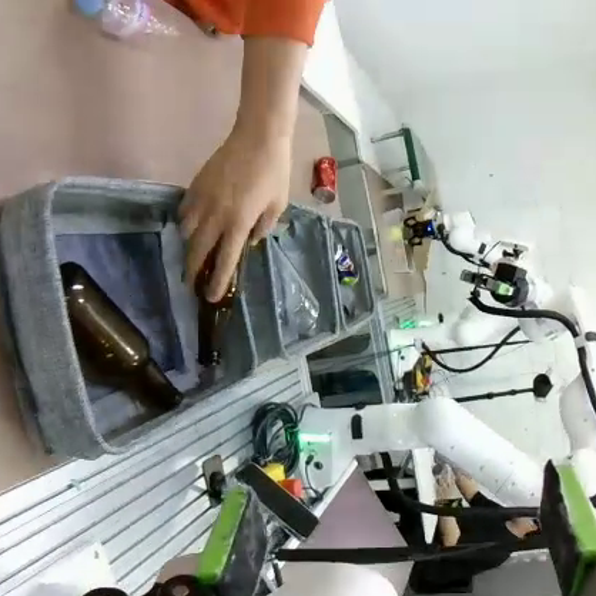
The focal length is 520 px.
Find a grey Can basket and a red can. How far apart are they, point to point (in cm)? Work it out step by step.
Grey Can basket: at (24, 228), depth: about 33.9 cm
Red can: at (327, 167), depth: about 117.5 cm
Gap across the image: about 42.3 cm
Depth gap = 117.5 - 33.9 = 83.6 cm
Total distance = sqrt(gap across the image^2 + depth gap^2) = sqrt(42.3^2 + 83.6^2) = 93.7 cm
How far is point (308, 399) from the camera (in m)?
1.303
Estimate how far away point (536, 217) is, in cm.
345.7
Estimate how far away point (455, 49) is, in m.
3.014
